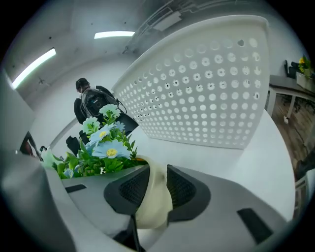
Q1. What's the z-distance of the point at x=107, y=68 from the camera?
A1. Maybe 7 ft.

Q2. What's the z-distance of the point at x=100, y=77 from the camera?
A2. Maybe 7 ft.

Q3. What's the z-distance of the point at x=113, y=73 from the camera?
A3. Maybe 8 ft.

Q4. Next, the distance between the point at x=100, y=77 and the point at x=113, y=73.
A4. approx 2 ft

